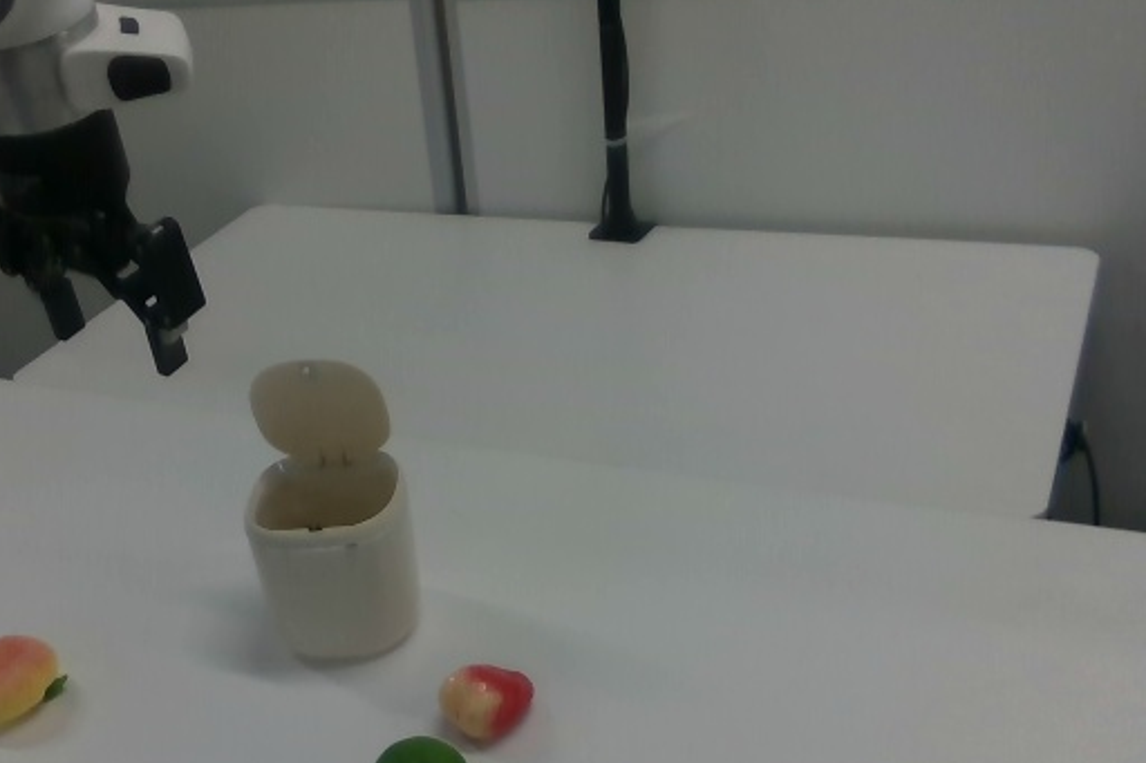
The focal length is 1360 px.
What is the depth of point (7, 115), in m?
0.716
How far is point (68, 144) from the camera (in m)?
0.740
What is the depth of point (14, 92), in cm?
70.8
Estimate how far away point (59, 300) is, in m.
0.872
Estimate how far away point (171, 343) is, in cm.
82.5
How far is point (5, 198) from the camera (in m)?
0.770
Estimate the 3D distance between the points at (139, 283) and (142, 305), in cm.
1.4
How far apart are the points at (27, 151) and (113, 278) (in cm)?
9.0
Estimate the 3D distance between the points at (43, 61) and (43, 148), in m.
0.051
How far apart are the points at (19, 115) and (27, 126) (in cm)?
0.7
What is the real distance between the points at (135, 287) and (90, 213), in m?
0.051
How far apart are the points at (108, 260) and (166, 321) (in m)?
0.049
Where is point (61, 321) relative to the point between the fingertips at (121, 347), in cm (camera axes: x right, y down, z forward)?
-4.1, -1.8, 0.8
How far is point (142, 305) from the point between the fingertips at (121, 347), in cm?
7.3
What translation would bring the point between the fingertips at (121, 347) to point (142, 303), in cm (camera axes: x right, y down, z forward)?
2.7, -1.9, -6.6
